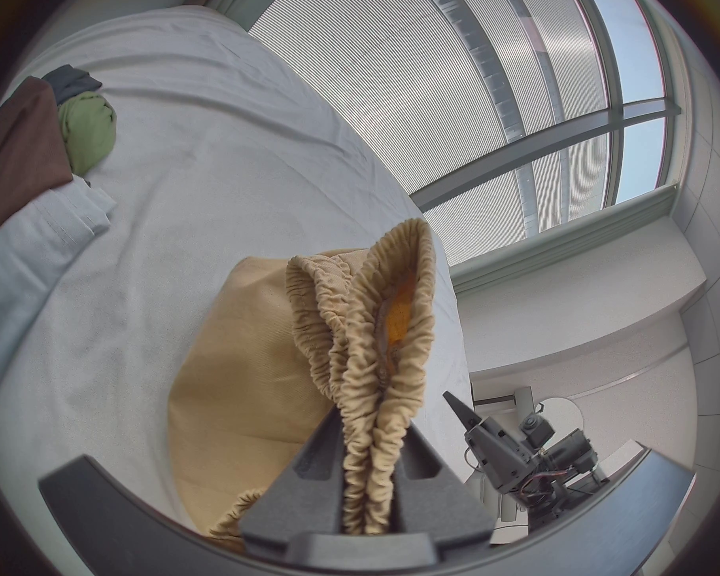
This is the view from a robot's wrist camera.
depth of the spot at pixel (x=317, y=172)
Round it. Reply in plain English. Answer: About 45 cm from the camera.
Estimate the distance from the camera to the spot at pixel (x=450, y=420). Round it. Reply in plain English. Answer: Looks like 56 cm.
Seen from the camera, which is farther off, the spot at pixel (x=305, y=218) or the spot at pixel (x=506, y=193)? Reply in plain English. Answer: The spot at pixel (x=506, y=193) lies farther out.
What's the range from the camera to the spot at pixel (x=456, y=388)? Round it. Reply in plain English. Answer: Close to 71 cm.
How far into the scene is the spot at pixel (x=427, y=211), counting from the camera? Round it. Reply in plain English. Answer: 127 cm from the camera.
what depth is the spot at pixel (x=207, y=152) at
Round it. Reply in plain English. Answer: 23 cm from the camera.
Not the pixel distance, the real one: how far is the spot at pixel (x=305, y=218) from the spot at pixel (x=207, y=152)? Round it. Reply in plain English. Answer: It comes to 20 cm.
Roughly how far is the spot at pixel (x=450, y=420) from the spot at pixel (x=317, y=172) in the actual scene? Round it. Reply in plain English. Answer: Just about 82 cm.
